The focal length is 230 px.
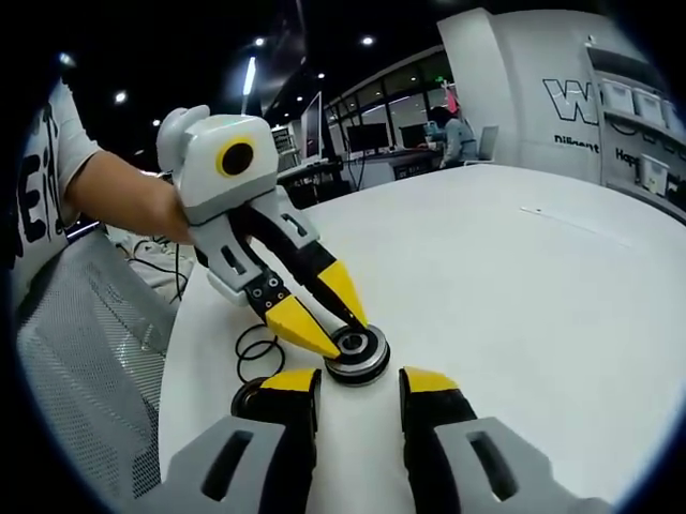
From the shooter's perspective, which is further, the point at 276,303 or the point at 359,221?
the point at 359,221

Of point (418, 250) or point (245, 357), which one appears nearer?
point (245, 357)

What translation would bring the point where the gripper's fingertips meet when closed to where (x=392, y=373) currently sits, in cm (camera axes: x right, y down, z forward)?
(2.1, 0.8, 0.5)

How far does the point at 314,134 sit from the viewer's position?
0.689 meters

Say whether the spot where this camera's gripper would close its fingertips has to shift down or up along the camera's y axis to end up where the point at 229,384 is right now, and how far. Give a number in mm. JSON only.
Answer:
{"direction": "down", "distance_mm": 32}

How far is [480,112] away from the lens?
1625mm

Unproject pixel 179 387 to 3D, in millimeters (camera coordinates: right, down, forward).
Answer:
(-155, 110, 133)

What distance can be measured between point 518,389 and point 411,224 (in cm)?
28.5

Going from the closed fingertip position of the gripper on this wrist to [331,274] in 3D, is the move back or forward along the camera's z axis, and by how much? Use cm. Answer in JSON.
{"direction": "forward", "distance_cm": 2.1}

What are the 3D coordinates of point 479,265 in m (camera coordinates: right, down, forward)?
(0.130, 0.002, 0.209)

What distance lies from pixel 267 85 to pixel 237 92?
3.163 meters

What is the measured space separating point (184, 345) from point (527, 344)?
0.313 meters

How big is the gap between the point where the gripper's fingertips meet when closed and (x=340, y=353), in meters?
0.015

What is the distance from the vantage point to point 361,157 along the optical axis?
232.7 cm

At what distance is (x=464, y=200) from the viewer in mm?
403

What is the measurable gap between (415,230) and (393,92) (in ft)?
13.414

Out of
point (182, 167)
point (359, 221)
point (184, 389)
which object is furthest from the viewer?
point (359, 221)

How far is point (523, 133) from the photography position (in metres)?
1.368

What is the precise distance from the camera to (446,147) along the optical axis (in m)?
1.732

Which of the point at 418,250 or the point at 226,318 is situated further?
the point at 418,250

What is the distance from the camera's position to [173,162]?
10.5 cm

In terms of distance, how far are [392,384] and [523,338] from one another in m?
0.098

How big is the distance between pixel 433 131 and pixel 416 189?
209.1 centimetres

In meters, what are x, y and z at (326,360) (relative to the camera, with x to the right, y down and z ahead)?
(-0.017, 0.060, 0.131)

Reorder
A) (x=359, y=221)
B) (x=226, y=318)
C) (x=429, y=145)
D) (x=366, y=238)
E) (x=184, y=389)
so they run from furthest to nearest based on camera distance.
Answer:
(x=429, y=145) → (x=359, y=221) → (x=366, y=238) → (x=226, y=318) → (x=184, y=389)

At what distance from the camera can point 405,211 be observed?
40.4 centimetres

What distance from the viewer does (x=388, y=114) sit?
134.16 inches
